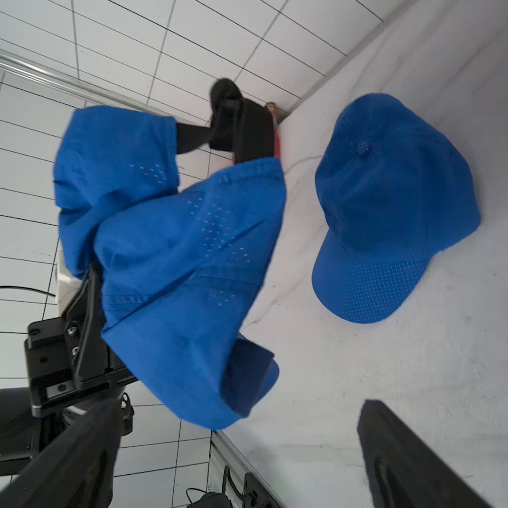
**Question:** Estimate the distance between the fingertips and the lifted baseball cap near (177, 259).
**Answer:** The lifted baseball cap near (177, 259) is 0.078 meters away.

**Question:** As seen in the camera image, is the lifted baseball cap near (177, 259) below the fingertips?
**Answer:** No.

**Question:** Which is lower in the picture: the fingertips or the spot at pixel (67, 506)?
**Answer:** In the picture, the spot at pixel (67, 506) appears lower than the fingertips.

